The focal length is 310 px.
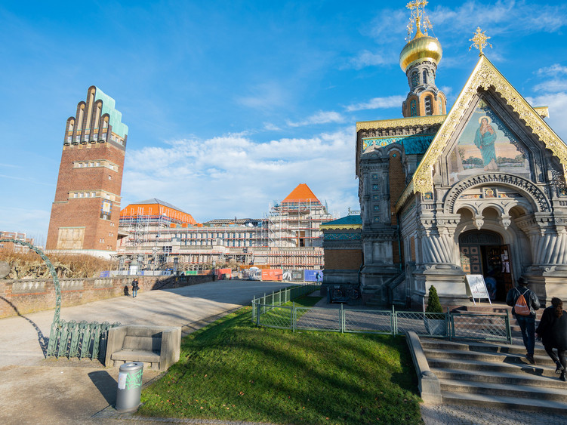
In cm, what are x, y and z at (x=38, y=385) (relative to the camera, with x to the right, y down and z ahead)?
(-612, 434, 793)

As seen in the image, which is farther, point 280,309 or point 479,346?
point 280,309

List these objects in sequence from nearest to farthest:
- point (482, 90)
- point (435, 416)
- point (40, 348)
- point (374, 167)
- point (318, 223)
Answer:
1. point (435, 416)
2. point (40, 348)
3. point (482, 90)
4. point (374, 167)
5. point (318, 223)

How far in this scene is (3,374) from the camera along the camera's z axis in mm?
8678

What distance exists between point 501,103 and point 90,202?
67421 mm

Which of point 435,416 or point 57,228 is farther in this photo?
point 57,228

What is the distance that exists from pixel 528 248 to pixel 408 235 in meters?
5.02

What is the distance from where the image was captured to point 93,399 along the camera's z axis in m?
7.14

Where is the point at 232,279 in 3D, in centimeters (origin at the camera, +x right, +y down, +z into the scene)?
(-918, 1228, 5645)

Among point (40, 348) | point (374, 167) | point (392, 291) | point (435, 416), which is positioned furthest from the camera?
point (374, 167)

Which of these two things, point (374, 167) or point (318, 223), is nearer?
point (374, 167)

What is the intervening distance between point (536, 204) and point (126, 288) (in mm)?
29364

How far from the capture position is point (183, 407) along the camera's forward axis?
6728 mm

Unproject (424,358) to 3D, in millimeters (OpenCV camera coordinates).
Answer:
(3486, 3583, 7451)

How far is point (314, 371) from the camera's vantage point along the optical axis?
765cm

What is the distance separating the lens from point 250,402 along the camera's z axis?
6770mm

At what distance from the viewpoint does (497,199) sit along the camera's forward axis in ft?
41.1

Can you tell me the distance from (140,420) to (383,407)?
16.1 ft

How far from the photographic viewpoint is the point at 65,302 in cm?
2053

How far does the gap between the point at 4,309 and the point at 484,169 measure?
24.4 meters

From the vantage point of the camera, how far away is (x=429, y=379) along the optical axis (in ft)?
21.5

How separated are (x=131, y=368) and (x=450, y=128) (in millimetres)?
14154

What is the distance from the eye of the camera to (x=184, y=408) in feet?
22.0
